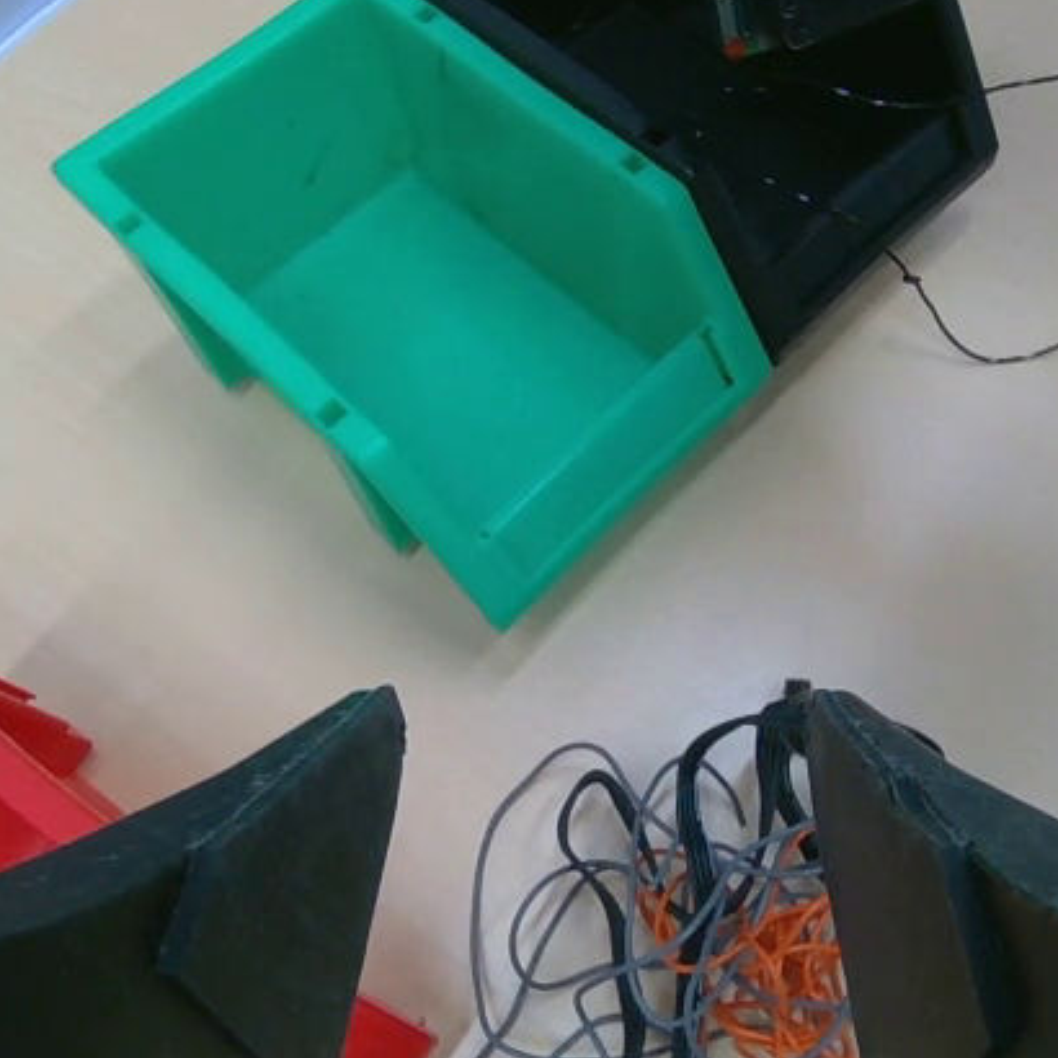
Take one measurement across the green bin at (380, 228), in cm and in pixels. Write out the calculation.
Physical size ≈ 18.6 cm
Edges: (230, 49), (645, 488)
Size in the image = √((645 - 230)² + (488 - 49)²) = 604 px
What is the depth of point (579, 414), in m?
0.34
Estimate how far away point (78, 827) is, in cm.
22.0
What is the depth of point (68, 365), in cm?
35.8
